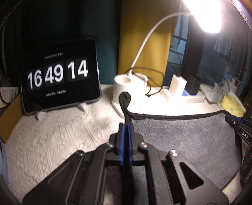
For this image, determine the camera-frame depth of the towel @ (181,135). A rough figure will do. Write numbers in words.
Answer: five inches
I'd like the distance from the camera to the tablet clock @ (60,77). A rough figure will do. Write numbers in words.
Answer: eight inches
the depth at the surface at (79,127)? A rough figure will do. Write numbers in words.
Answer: seven inches
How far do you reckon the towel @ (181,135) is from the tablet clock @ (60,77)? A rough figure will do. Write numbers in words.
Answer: twelve inches
